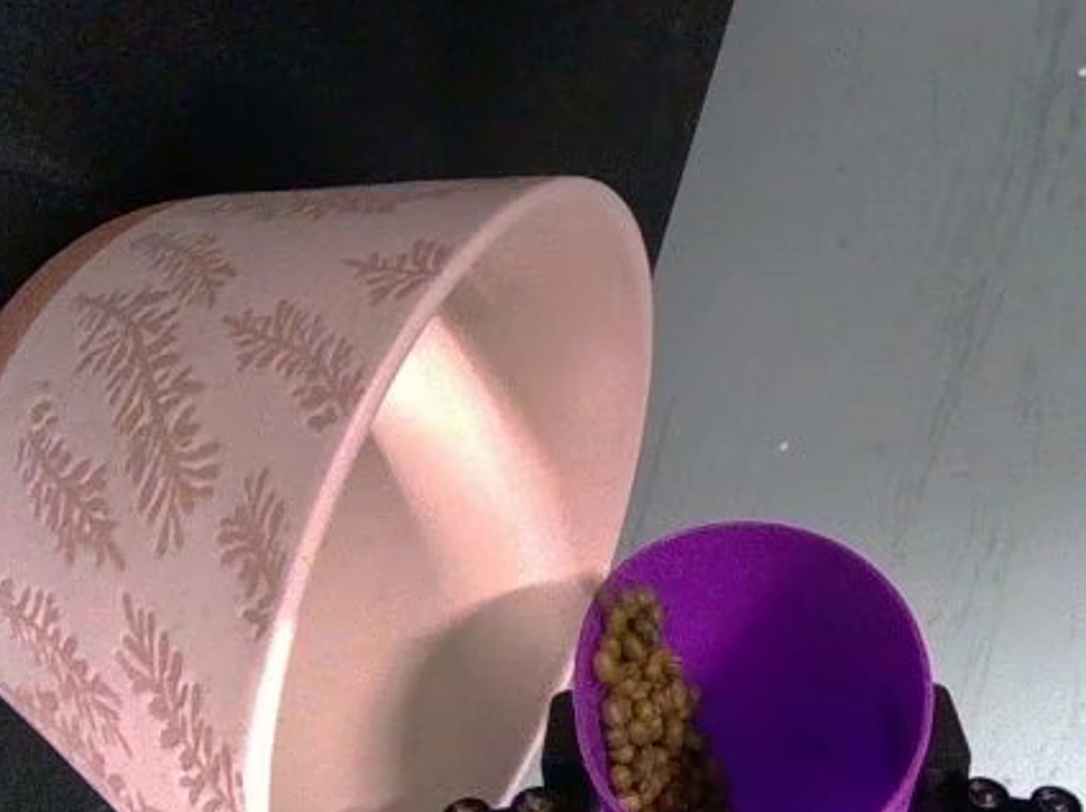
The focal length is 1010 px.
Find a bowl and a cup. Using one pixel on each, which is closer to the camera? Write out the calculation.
Bowl: pixel (123, 435), depth ≈ 13.2 cm
Cup: pixel (798, 690), depth ≈ 16.8 cm
Comparison: 13.2 < 16.8
Closer: bowl
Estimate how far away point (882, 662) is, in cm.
15.6
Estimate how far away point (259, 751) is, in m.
0.117
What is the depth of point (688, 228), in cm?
77.9
